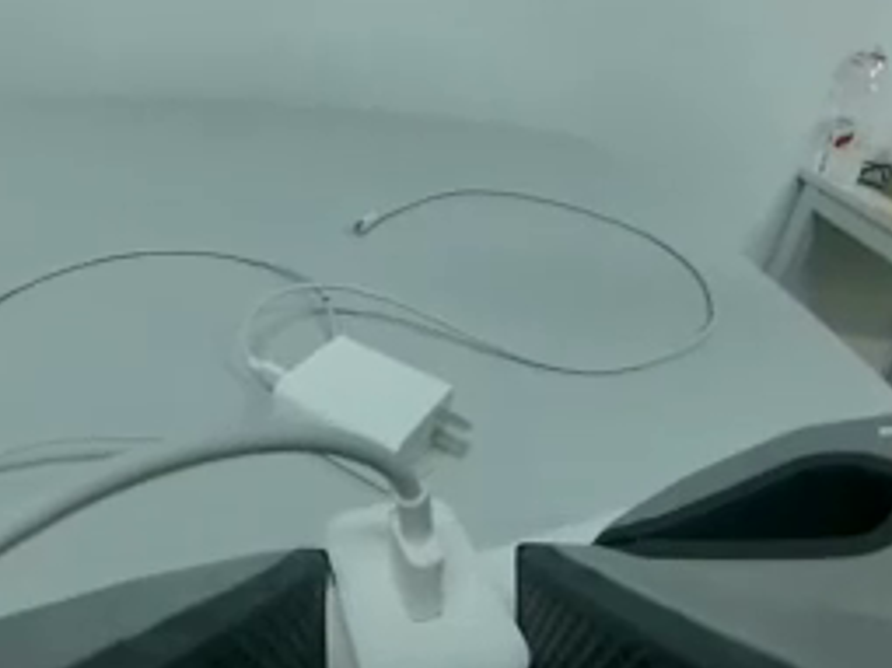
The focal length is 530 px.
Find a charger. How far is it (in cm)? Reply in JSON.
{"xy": [351, 389], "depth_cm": 22.6}
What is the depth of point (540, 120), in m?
0.972
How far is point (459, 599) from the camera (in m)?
0.093
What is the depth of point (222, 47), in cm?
87.4
